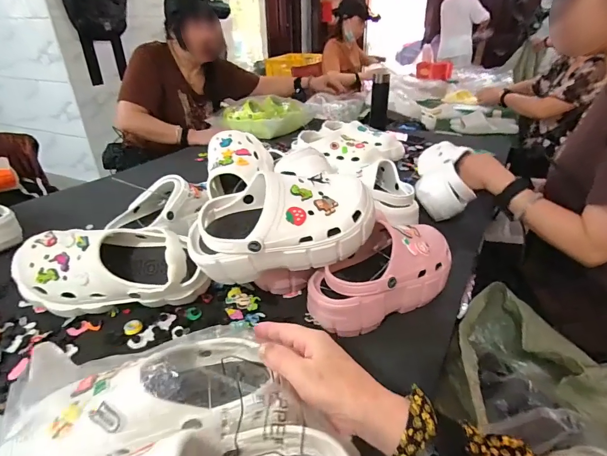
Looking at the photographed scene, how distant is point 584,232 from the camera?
2.031 ft

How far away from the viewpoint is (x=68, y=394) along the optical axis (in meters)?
0.33

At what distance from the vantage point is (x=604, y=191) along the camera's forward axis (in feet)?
2.02

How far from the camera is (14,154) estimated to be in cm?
145.3

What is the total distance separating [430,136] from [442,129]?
88 millimetres

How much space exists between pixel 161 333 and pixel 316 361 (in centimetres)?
27.9

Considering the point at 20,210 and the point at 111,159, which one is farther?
the point at 111,159

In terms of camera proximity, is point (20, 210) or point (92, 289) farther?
point (20, 210)

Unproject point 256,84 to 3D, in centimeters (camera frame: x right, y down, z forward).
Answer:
(-20.7, -63.9, 162.8)

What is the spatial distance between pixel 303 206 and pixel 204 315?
0.23 meters

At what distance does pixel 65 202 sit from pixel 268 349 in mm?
758

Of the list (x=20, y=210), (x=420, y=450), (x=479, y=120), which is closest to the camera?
(x=420, y=450)

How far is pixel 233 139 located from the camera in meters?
0.70

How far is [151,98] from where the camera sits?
4.187ft

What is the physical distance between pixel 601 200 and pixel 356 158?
51.9 cm

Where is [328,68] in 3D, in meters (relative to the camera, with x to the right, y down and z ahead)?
(0.180, -1.141, 2.626)

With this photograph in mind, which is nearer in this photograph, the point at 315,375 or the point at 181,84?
the point at 315,375

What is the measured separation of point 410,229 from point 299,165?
20.3cm

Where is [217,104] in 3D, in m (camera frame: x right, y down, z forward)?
(-0.368, -0.527, 1.560)

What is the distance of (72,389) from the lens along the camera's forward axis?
33.9 cm

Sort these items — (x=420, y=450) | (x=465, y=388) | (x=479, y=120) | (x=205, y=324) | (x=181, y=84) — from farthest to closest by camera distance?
(x=479, y=120) > (x=181, y=84) > (x=205, y=324) > (x=465, y=388) > (x=420, y=450)

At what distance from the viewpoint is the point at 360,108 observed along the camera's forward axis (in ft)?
6.40

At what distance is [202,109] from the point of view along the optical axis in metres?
1.51
